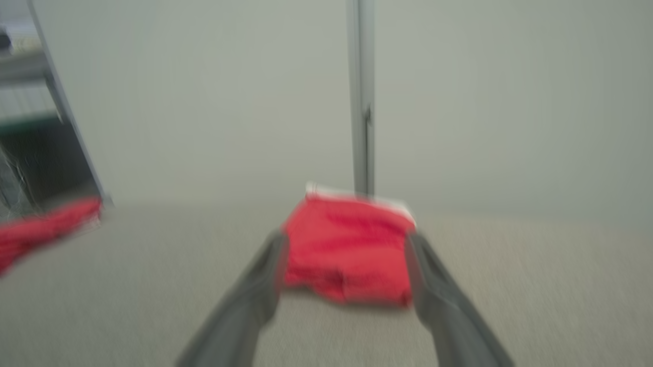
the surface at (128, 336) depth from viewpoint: 249 millimeters
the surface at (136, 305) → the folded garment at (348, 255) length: 223 millimeters
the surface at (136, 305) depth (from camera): 284 millimeters
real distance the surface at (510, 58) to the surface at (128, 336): 778 millimeters
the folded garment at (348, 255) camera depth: 271 millimeters
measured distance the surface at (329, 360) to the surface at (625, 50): 782 millimeters
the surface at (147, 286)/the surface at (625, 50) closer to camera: the surface at (147, 286)
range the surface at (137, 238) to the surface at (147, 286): 153 millimeters
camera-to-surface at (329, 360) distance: 205 millimeters
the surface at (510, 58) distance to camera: 598 millimeters
